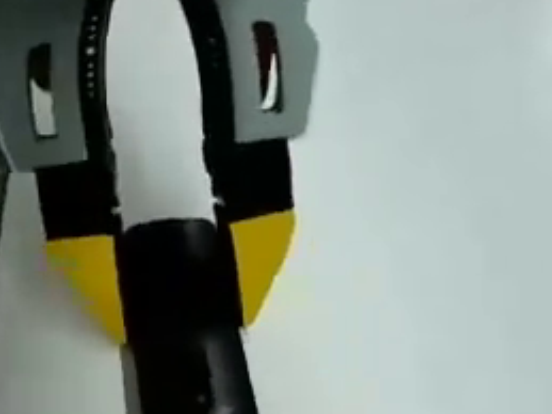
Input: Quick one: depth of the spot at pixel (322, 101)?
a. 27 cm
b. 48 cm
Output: a.
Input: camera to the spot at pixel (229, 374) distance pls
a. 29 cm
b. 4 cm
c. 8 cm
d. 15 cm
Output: d.
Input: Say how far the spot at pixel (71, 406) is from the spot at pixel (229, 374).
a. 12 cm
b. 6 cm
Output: b.
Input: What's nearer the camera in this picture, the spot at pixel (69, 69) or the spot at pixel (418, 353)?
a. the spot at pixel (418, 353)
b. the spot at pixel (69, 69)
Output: b.
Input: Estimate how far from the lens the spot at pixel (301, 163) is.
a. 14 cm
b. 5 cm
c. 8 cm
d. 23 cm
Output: d.
